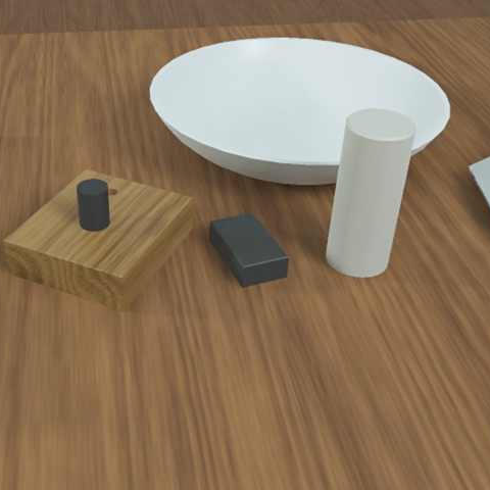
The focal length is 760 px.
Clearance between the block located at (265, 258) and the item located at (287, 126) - 0.023 m
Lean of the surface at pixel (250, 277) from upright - 0°
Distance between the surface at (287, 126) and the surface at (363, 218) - 0.151 m
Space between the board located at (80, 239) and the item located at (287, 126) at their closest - 0.028 m
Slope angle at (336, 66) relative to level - 50°
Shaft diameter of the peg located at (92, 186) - 0.014 m
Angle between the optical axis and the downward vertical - 54°
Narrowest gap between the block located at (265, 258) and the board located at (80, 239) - 0.012 m
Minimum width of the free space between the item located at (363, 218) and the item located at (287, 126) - 0.016 m
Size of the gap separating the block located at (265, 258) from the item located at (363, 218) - 0.023 m
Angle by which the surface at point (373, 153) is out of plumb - 0°
